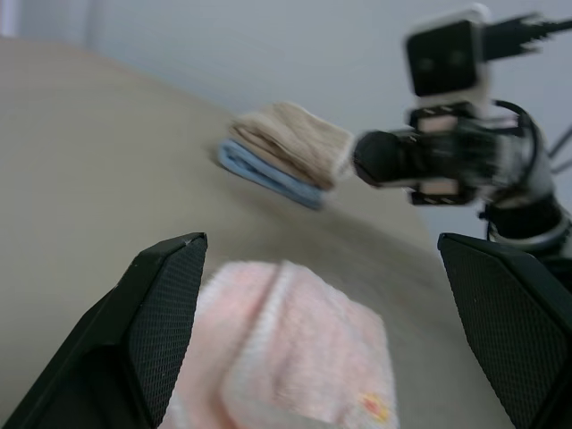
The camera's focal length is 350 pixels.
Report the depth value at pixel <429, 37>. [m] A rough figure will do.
0.20 m
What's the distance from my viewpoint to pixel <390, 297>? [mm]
321 mm
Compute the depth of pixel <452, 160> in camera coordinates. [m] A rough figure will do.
0.20 m
